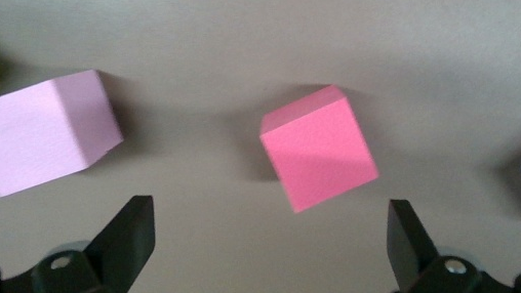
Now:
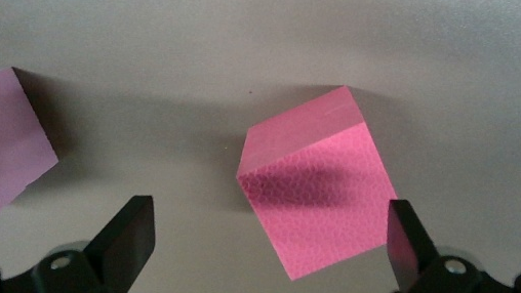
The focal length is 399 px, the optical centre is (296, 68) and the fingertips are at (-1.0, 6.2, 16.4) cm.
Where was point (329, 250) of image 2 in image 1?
[324, 189]
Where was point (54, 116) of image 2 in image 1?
[123, 105]
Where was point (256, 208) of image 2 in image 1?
[272, 159]
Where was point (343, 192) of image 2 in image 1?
[334, 149]
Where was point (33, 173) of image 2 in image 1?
[108, 144]
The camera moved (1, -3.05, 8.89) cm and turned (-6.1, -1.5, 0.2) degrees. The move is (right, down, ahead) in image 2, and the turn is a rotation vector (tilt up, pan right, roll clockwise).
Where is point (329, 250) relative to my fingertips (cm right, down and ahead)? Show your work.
In image 1: (324, 189)
Lens distortion: small
Without the rotation = (324, 189) rotated by (6.1, 1.5, -0.2) degrees = (334, 144)
Parallax in y = 144 - 250 = -106 px
Pixels from centre = 144 - 68 = 76 px
Depth = (focal length × move down - pixels from centre × move ahead) / parallax = (399 × (-3.05) - 76 × 8.89) / (-106) = (-1216.95 - 675.64) / (-106) = -1892.59 / (-106) = 17.9 cm
Right of the camera = (x - centre x) × depth / focal length = (329 - 296) × 17.9 / 399 = 1.5 cm
Down from the camera = (y - centre y) × depth / focal length = (250 - 68) × 17.9 / 399 = 8.2 cm
From the fingertips = (right, down, depth) - fingertips = (1.5, 8.2, 17.9) - (-1.0, 6.2, 16.4) = (2.5, 2.0, 1.5) cm
Between the fingers? no
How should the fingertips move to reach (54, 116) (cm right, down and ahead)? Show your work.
In image 1: (123, 105)
Lens distortion: small
Without the rotation = (123, 105) rotated by (6.1, 1.5, -0.2) degrees = (136, 63)
Parallax in x = 136 - 54 = 82 px
Pixels from centre = 136 - 296 = -160 px
Depth = (focal length × move right - pixels from centre × move ahead) / parallax = (399 × 1 - (-160) × 8.89) / 82 = (399 - (-1422.4)) / 82 = 1821.4 / 82 = 22.2 cm
Right of the camera = (x - centre x) × depth / focal length = (54 - 296) × 22.2 / 399 = -13.5 cm
Down from the camera = (y - centre y) × depth / focal length = (116 - 68) × 22.2 / 399 = 2.7 cm
From the fingertips = (right, down, depth) - fingertips = (-13.5, 2.7, 22.2) - (-1.0, 6.2, 16.4) = (-12.5, -3.5, 5.8) cm
Between the fingers? no
